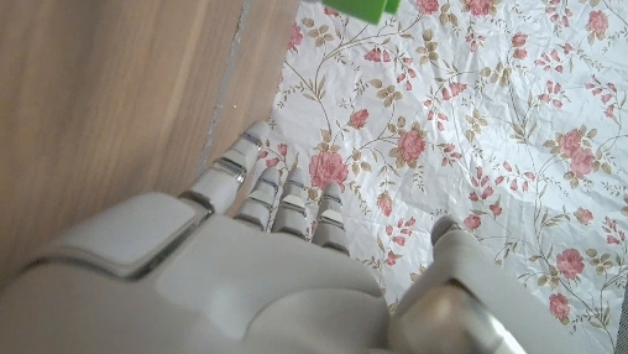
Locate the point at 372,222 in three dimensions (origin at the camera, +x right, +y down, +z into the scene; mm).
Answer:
(117, 82, 548)

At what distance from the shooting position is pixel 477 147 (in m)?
0.57

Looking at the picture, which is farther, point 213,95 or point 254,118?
point 254,118

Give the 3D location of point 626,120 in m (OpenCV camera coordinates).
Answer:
(0.678, -0.114, 0.588)

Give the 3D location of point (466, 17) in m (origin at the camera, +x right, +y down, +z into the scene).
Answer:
(0.325, -0.313, 0.574)

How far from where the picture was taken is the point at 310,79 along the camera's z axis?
55.0 centimetres

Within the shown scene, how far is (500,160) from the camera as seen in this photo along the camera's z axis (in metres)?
0.57

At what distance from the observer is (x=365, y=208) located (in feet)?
1.80

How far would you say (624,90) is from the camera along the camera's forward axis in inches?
23.25

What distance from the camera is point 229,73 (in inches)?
10.92

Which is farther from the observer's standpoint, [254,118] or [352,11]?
[254,118]

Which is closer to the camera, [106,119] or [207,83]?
[106,119]

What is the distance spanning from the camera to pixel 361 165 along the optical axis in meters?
0.56

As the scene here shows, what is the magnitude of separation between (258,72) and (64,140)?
29.1 centimetres

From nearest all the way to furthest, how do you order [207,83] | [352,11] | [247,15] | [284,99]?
1. [352,11]
2. [207,83]
3. [247,15]
4. [284,99]

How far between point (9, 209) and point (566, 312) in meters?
0.83

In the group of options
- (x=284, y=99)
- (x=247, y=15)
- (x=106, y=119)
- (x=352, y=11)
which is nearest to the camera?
(x=352, y=11)

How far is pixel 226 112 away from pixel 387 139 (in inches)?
14.12

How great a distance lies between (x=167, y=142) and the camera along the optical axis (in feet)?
0.65

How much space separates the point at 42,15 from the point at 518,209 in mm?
708

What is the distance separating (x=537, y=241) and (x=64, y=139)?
0.74m

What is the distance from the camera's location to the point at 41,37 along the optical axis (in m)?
0.10

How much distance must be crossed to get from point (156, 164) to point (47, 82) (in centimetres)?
9.1
